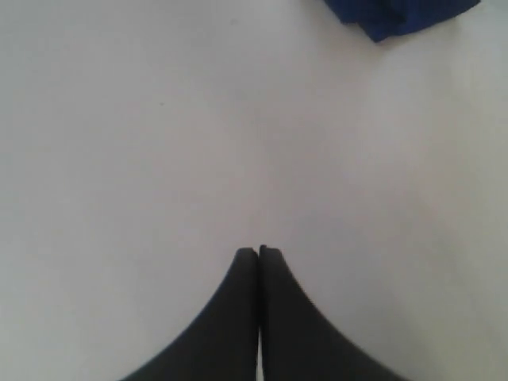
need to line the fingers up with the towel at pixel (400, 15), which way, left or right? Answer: I'd say right.
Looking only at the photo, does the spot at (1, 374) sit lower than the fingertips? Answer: Yes.
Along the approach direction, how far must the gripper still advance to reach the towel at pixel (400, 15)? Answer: 0.168 m from the fingertips.
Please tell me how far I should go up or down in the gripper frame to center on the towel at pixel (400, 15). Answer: It's 0.078 m up.
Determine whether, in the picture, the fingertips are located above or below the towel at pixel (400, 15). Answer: In the picture, the fingertips are below the towel at pixel (400, 15).
